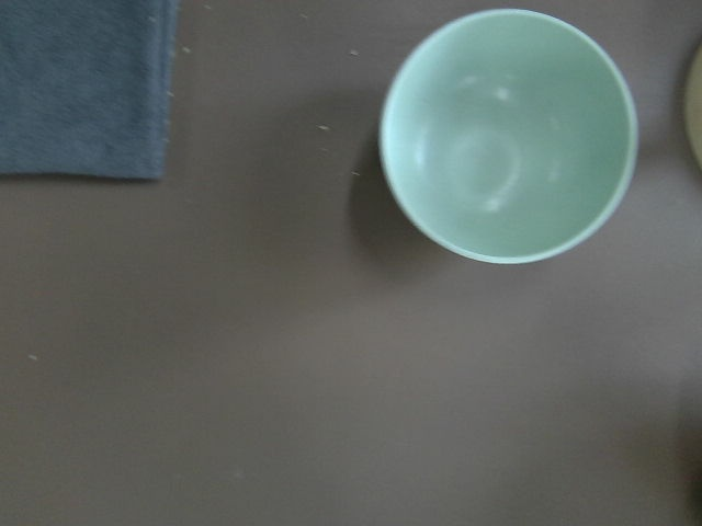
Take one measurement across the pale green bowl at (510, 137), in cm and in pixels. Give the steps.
True size ≈ 13.6 cm
Edges: (381, 136), (636, 136)
Size in the image = 636 - 381 = 255 px
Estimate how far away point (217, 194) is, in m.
0.308
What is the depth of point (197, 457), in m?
0.303
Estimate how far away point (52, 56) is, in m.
0.305
